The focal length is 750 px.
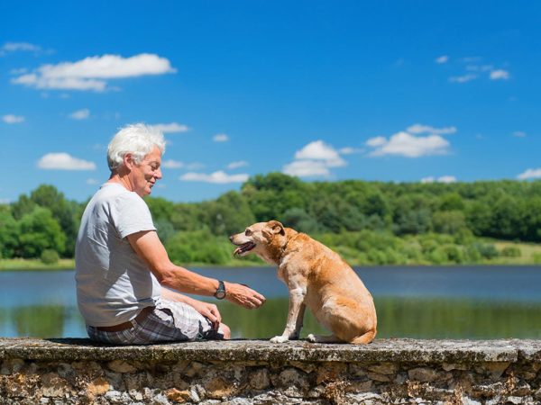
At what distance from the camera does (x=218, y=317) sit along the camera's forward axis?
5.65 metres

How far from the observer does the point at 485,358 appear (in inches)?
192

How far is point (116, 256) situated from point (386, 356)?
6.14 feet

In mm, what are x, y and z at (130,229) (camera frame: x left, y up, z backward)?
(892, -175, -4742)

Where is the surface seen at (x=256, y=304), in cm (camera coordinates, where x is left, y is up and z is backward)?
(10, -70, -507)

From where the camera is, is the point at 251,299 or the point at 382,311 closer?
the point at 251,299

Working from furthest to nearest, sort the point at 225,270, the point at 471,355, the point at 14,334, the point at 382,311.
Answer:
the point at 225,270
the point at 382,311
the point at 14,334
the point at 471,355

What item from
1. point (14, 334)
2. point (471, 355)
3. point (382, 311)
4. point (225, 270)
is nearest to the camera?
point (471, 355)

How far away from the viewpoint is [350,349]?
4.88 metres

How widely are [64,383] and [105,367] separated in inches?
12.7

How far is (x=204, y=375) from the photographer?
497 centimetres

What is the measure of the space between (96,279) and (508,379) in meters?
2.80

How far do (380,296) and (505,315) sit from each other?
11.8 m

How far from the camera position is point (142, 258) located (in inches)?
188

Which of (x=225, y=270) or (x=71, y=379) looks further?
(x=225, y=270)

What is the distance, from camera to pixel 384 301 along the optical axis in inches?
1443

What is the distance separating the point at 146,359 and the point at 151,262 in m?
0.69

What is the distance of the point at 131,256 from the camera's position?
487 centimetres

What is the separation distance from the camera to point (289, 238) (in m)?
5.56

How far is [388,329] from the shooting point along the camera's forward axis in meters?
23.1

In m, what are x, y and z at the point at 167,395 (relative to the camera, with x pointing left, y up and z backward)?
(0.69, -1.29, -4.98)

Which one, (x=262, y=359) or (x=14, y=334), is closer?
(x=262, y=359)

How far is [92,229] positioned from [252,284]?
157 feet
